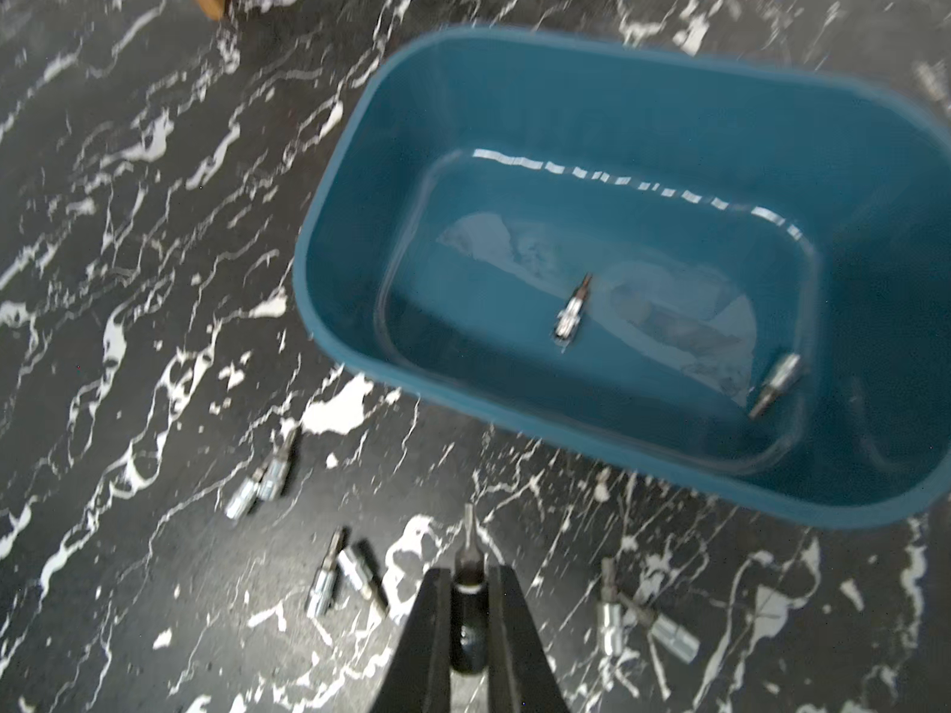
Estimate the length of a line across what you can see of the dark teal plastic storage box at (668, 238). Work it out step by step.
Actual size ≈ 16.6 cm
Edge pixels: (600, 458), (724, 61)
Size in the image = √((724 − 600)² + (458 − 61)²) = 416 px
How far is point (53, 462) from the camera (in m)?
0.227
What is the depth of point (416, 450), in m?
0.207
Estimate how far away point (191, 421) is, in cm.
22.5
